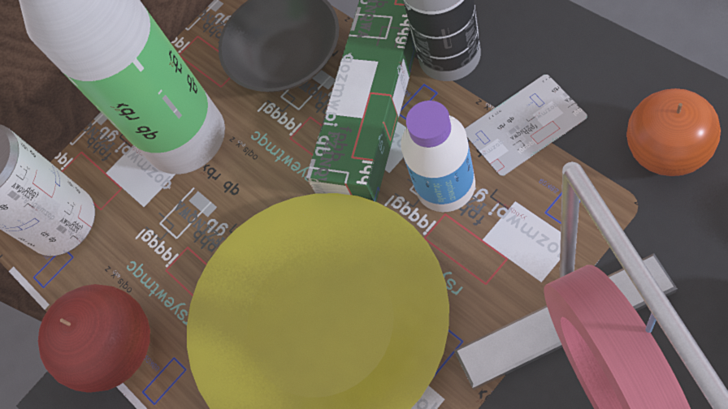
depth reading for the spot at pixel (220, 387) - 602 millimetres
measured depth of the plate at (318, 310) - 622 millimetres
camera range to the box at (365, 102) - 653 millimetres
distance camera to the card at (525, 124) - 655 millimetres
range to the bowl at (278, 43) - 737 millimetres
